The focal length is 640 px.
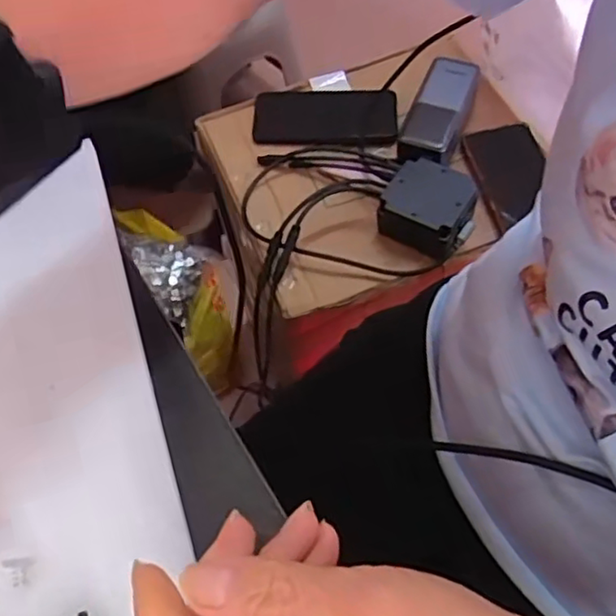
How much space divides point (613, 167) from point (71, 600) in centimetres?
26.6

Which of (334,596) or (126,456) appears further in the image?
(126,456)

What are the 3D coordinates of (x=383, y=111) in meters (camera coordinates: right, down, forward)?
(0.087, -0.226, 0.742)

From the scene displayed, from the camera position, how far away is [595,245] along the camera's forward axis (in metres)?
0.265

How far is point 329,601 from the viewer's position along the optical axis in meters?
0.185

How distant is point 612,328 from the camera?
0.269 metres

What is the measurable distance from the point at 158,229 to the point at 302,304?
1.769 ft

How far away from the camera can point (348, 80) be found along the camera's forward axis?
0.774m

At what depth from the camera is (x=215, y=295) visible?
1.095 meters

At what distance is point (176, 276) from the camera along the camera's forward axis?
105.3 centimetres

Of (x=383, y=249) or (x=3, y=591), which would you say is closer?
(x=3, y=591)

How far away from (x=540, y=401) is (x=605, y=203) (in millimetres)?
120

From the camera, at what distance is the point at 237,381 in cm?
106.3

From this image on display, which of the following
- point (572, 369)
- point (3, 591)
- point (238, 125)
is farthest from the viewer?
point (238, 125)

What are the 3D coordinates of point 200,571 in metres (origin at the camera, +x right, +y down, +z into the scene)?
(-0.034, 0.082, 0.201)

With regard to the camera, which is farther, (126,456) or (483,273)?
(483,273)

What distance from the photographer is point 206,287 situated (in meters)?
1.086

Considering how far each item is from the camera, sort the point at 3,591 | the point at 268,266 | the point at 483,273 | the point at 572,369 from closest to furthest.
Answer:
the point at 3,591, the point at 572,369, the point at 483,273, the point at 268,266

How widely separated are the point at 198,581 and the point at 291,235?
0.465 metres

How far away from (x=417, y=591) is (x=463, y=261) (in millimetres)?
489

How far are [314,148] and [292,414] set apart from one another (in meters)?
0.337

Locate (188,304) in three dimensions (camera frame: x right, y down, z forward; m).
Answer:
(-0.197, -0.006, 1.059)

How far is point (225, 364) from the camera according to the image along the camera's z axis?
107.4 cm
